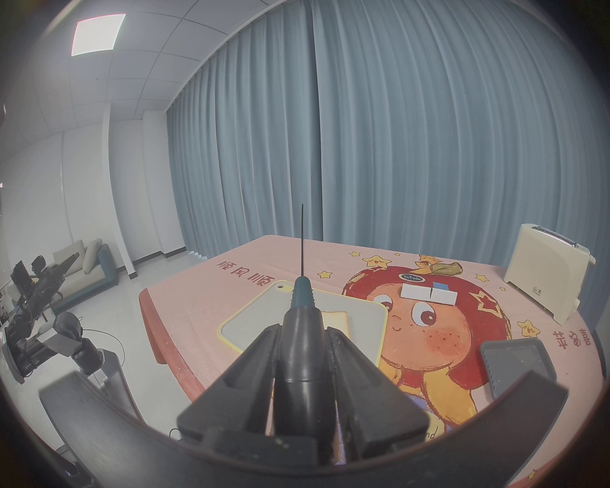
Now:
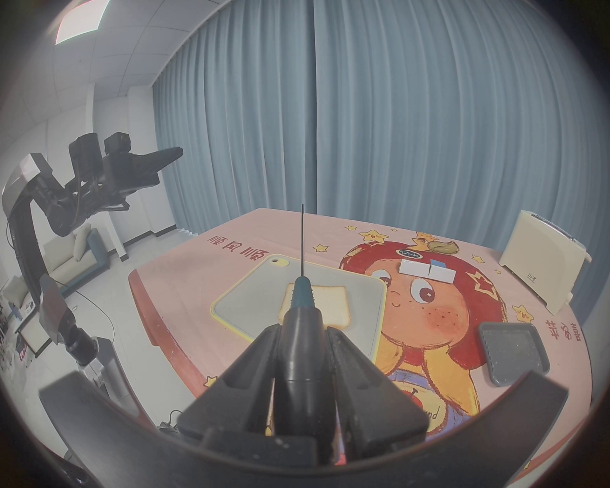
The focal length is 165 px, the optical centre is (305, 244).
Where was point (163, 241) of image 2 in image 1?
[173, 262]
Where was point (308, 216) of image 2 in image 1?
[314, 242]
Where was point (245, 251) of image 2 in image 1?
[252, 277]
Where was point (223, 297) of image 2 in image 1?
[230, 320]
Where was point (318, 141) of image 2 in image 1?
[323, 169]
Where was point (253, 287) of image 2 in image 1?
[259, 311]
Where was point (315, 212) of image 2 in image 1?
[321, 239]
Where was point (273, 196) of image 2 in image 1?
[280, 223]
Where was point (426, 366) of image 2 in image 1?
[425, 387]
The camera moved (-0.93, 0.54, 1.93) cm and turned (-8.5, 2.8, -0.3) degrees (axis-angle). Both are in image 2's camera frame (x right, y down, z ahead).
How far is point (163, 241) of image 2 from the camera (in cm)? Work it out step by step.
Match in image 1: (173, 262)
Lens distortion: too large to triangulate
Estimated depth ≈ 235.0 cm
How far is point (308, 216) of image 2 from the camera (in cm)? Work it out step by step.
Match in image 1: (314, 242)
Lens distortion: small
Corrected for the turn = (314, 242) rotated by (8.5, -2.8, 0.3) degrees = (306, 217)
Parallax in x = 306 − 308 = -2 px, too small to triangulate
Estimated depth ≈ 60.2 cm
